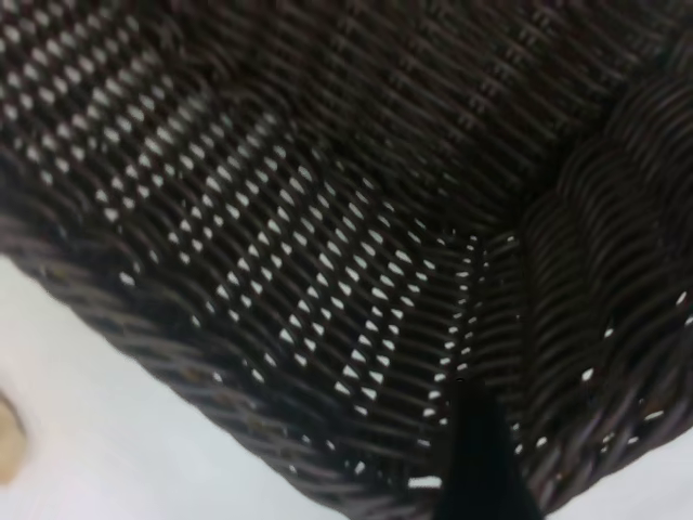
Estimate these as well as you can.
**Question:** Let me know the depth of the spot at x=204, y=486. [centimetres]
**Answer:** ~35.1 cm

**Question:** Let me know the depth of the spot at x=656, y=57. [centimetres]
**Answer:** ~18.6 cm

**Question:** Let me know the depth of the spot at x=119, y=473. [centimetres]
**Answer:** ~37.6 cm

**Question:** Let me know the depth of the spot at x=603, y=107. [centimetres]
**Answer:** ~19.7 cm

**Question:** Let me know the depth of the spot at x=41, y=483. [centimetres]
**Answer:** ~41.3 cm

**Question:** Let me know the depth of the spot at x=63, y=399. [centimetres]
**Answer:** ~36.7 cm

